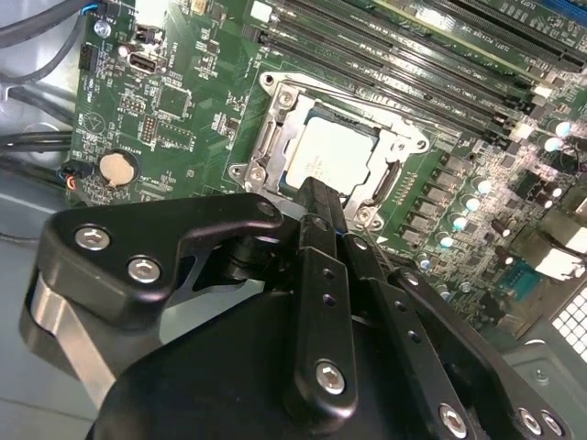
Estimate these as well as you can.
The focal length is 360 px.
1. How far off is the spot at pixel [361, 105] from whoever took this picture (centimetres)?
20.1 centimetres
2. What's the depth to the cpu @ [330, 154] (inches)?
8.2 inches
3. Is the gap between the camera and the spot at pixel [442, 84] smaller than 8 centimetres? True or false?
false
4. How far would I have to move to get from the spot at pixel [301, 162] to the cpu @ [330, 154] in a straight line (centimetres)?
1.7 centimetres
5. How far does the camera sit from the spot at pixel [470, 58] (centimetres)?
18.9 centimetres
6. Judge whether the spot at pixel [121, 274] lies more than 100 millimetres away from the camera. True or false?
false
